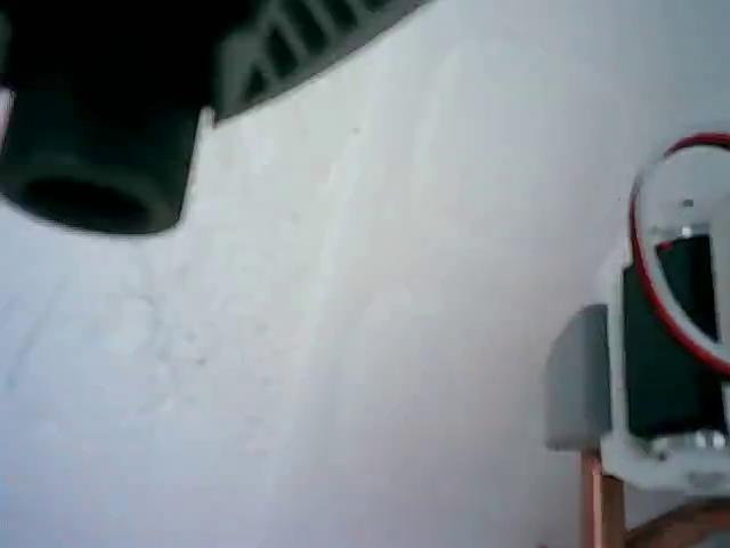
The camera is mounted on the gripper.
Tell me the distance from the viewpoint to the spot at pixel x=142, y=409. Answer: Close to 28.8 cm.
Work out how far the spot at pixel x=162, y=437 is from the camera's viewpoint. Answer: Estimated at 28.7 cm.
Give me the depth of the spot at pixel x=380, y=509. Answer: The camera is 29.1 cm from the spot at pixel x=380, y=509.
Could you tell me how far apart the spot at pixel x=213, y=346 and the spot at pixel x=162, y=437 really are? Answer: Straight line: 5.6 cm.
